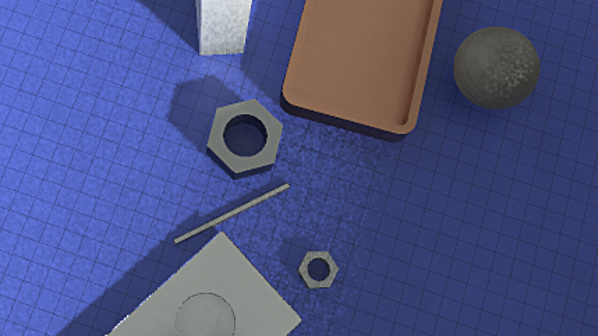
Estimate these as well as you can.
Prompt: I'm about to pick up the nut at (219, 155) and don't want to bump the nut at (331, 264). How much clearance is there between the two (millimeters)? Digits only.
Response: 42

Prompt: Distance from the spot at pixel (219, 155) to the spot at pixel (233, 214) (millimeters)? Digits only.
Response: 29

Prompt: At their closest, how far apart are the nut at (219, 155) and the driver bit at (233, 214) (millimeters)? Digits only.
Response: 8

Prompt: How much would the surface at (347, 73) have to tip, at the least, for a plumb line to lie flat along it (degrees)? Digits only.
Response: 90

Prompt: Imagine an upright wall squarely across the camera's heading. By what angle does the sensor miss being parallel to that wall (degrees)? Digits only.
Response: 76

